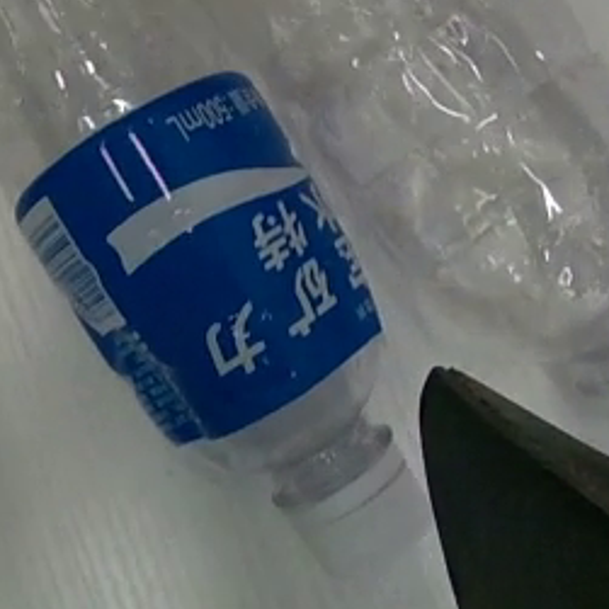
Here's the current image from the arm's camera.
Could a parallel gripper set to 4 cm close around the blue label seen at (192, 246)?

No.

what depth is the blue label seen at (192, 246) at

About 19 cm.

